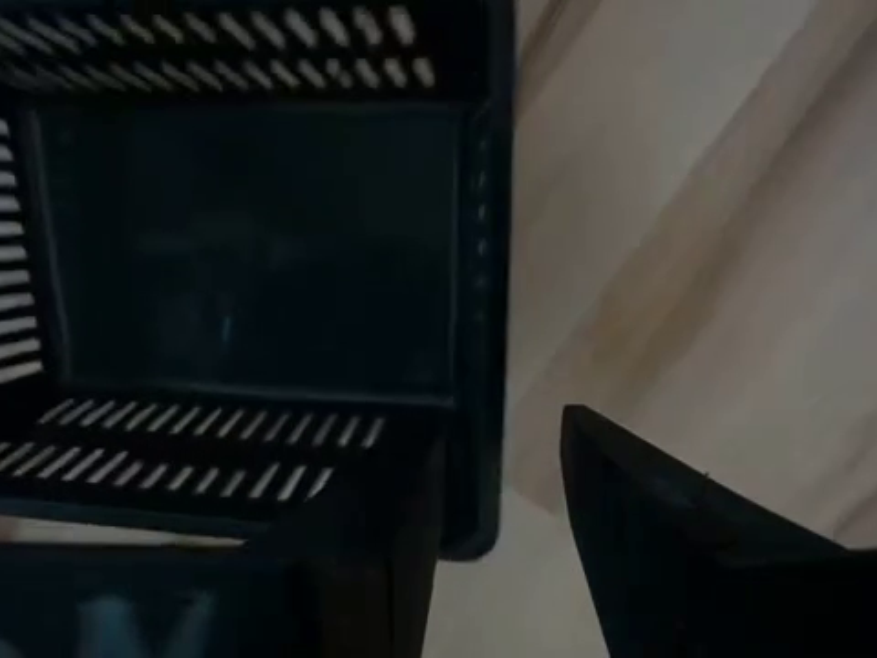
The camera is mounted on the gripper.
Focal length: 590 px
pointing at the black basket at <190, 183>: required horizontal and vertical move
A rough figure will do. Use a full sentence.
The lateral and vertical move bringing the gripper in line with the black basket at <190, 183> is 3 in left and 2 in up.
How far does the TCP still need to travel forward to reach the level of the black basket at <190, 183>? A rough figure will do. Use a full sentence.
Only counting the approach direction, the black basket at <190, 183> is forward of the fingertip plane by 3 in.
